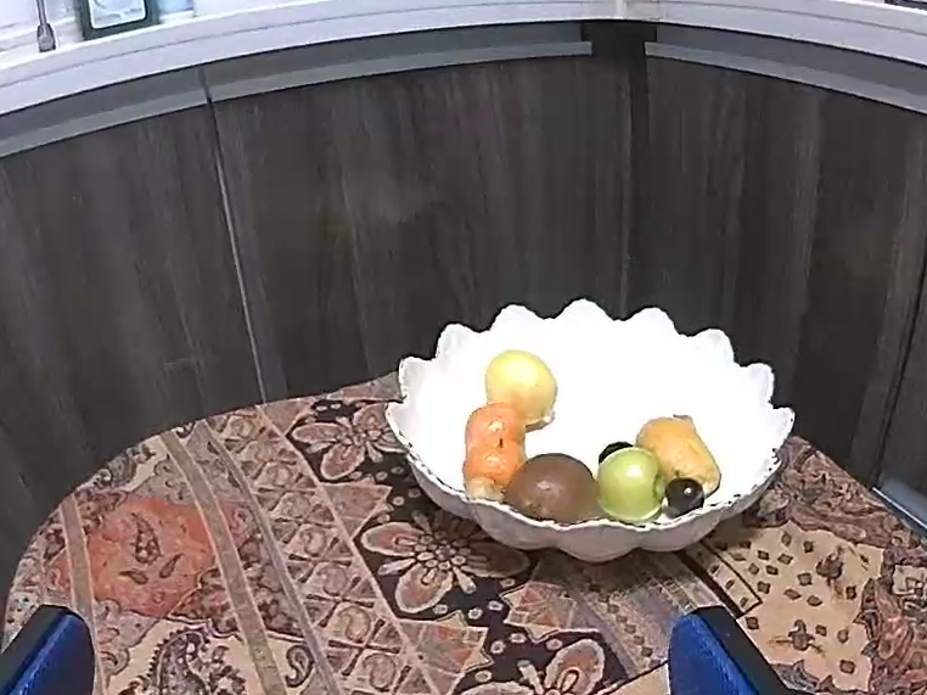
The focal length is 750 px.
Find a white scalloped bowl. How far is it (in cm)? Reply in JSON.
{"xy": [731, 387], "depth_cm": 53.2}
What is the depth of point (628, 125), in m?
0.756
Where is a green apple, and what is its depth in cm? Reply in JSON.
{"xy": [630, 482], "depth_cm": 46.2}
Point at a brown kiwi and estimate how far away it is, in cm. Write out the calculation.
Location: (551, 488)
Edge pixels: (511, 479), (597, 496)
Apparent span = √((597 − 511)² + (496 − 479)²) = 88 px
Actual span ≈ 5.7 cm
Depth = focal length × actual span / apparent span = 750 × 5.7 / 88 = 48.6 cm
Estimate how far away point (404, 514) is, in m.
0.527
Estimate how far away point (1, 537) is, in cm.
70.8
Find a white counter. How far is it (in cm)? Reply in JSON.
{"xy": [391, 16], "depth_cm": 59.9}
